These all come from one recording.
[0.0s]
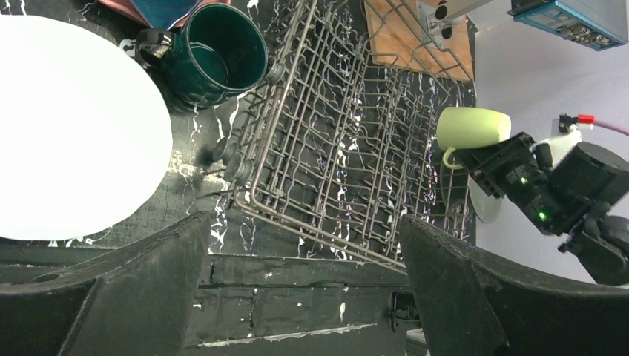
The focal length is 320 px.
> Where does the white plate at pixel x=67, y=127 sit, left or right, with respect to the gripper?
left
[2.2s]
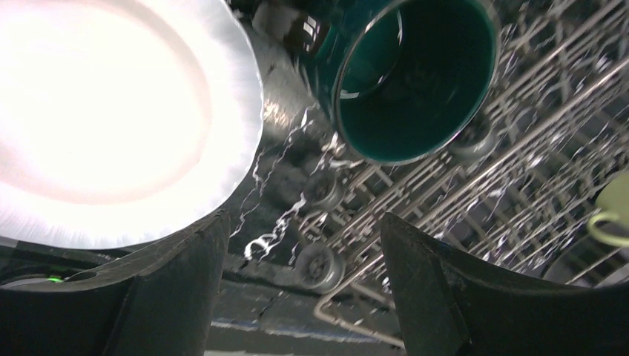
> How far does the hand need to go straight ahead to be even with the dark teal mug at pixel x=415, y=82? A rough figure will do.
4 inches
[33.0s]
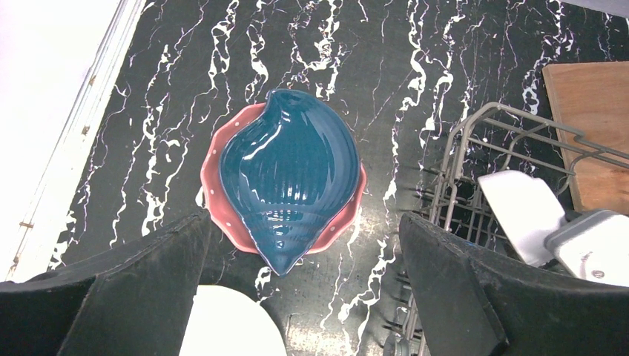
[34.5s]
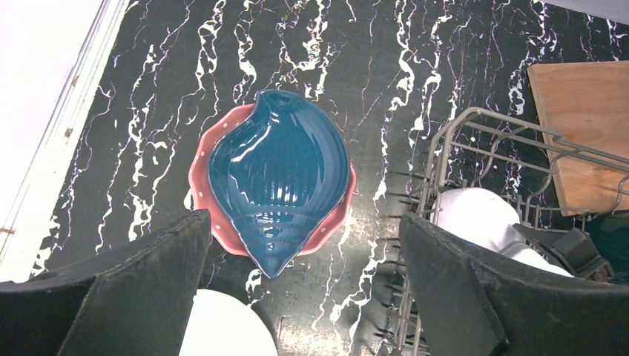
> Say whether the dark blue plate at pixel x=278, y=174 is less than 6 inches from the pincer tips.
nope
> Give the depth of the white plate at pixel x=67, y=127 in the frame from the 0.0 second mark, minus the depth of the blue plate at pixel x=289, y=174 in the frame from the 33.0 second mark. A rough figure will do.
-3 inches
